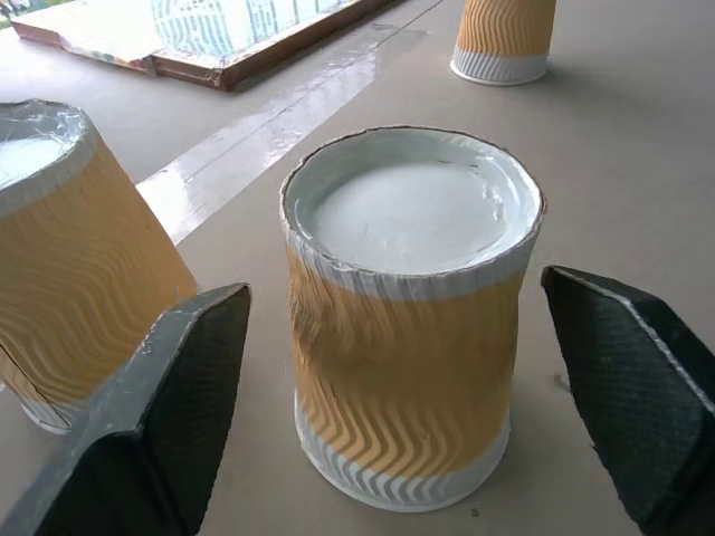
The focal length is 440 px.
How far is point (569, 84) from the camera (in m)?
0.316
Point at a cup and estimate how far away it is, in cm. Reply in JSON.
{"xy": [410, 222], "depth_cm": 9.0}
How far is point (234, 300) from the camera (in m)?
0.100
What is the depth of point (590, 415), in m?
0.085
